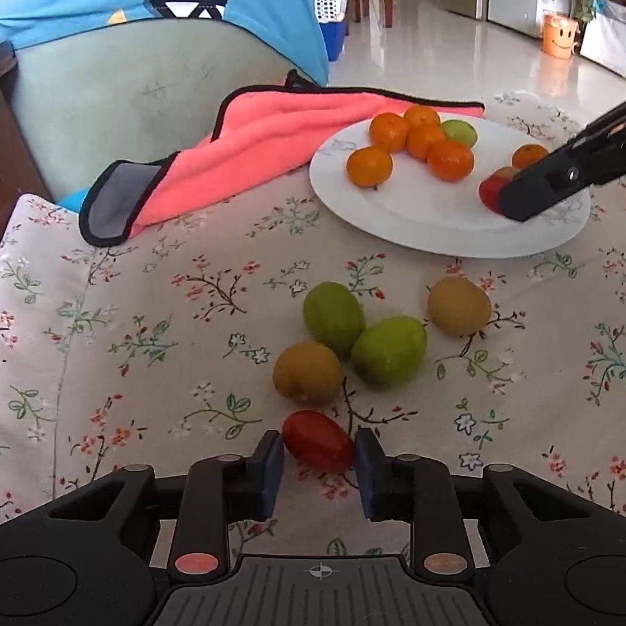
For a 2 centimetres opening, is the green fruit at <386, 356> narrow enough? Answer yes or no.
no
distance from camera to the green fruit at <386, 356>?
17.4 centimetres
Along the viewing direction, how far away is the white plate at <414, 210>?
26.1 centimetres
